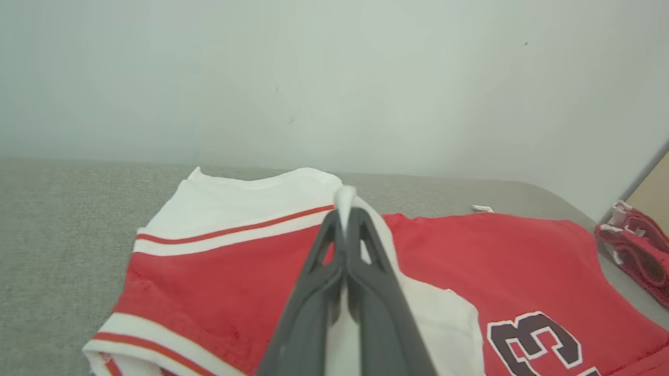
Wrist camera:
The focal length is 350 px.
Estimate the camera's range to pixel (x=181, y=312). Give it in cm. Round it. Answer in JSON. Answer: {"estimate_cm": 18}
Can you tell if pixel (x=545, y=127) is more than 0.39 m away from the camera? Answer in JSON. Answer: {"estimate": true}
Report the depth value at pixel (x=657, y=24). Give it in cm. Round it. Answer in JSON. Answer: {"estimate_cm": 72}
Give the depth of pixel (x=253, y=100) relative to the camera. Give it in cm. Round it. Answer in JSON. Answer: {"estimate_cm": 48}
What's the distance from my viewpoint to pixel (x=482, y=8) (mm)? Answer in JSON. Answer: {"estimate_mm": 547}
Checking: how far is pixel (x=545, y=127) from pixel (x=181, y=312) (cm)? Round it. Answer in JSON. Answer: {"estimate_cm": 83}
